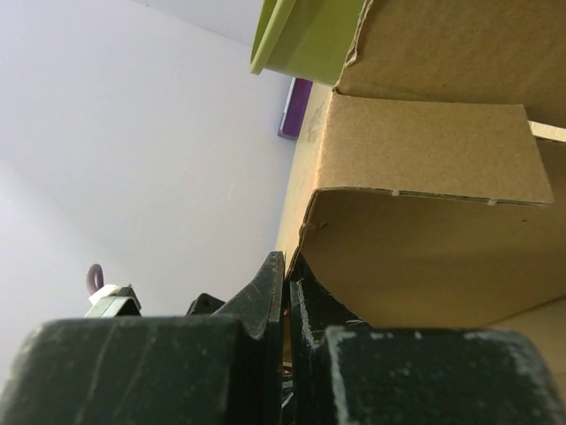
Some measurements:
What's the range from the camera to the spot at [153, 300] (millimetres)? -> The camera is 720 mm from the spot at [153, 300].
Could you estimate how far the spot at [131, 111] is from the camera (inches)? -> It's roughly 28.6 in from the lens.
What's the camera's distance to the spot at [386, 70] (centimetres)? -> 9.2 cm or so.
